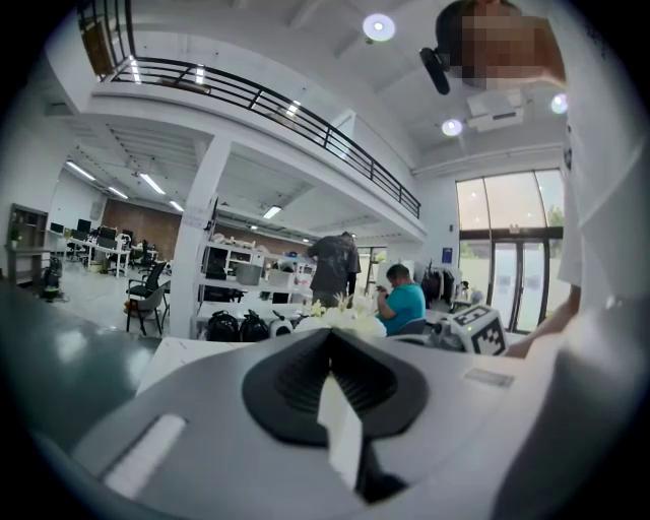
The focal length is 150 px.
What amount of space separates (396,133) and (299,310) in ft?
17.491

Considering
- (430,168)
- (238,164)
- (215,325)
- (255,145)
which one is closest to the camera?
(215,325)

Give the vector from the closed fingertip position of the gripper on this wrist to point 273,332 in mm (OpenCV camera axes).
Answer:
(-602, 823, 1450)

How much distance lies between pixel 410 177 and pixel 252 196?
483.4cm

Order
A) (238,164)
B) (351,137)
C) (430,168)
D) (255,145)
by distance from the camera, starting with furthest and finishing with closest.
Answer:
(430,168) > (351,137) > (238,164) > (255,145)

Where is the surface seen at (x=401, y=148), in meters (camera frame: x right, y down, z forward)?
(2.299, -3.259, 3.871)

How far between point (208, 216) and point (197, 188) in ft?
1.070

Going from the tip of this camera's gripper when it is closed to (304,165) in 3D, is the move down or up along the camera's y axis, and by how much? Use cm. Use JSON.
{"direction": "up", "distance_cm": 130.0}

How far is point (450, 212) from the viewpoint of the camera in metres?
3.775

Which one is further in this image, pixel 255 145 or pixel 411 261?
pixel 411 261

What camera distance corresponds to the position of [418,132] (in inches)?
142.13

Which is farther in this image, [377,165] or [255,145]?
[377,165]

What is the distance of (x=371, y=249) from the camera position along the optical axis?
239.89 inches

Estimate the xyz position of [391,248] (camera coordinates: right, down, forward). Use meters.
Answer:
(2.273, -0.228, 5.125)

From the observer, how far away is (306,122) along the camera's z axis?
2.218 m

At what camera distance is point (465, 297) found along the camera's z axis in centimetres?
306.9

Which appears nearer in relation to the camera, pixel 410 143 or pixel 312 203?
pixel 312 203

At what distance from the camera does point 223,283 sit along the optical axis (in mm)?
1498

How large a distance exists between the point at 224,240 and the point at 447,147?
6526 mm

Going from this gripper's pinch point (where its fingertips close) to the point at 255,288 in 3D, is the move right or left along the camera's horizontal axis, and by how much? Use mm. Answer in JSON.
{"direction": "left", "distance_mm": 839}

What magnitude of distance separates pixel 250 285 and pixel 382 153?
428.1cm

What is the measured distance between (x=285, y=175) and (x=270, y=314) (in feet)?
7.428

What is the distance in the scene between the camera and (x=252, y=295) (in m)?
3.758

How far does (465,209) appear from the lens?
3553 millimetres

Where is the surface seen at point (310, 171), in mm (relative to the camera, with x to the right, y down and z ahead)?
(-231, -1180, 1993)

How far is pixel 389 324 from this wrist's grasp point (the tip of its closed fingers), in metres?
1.258

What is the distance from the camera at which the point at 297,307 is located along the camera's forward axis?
7.513ft
